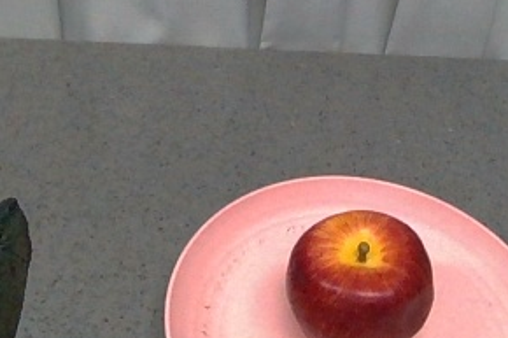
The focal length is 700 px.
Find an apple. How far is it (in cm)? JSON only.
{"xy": [359, 286], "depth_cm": 36.0}
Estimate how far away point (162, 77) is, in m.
0.66
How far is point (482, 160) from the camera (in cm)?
57.3
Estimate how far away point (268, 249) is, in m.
0.46
